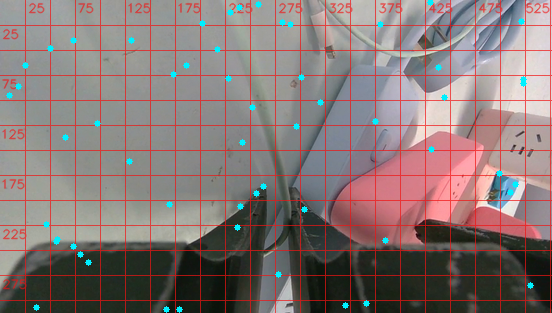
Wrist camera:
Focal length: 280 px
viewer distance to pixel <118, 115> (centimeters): 10.2
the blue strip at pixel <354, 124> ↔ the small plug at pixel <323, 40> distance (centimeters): 4.5
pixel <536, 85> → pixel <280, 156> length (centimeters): 43.3
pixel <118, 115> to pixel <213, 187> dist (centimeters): 5.2
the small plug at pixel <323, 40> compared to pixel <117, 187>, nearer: pixel <117, 187>
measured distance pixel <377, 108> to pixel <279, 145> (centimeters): 5.4
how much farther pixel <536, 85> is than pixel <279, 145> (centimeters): 23.3
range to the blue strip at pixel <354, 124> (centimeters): 14.5
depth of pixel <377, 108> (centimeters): 14.4
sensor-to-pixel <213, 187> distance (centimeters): 13.5
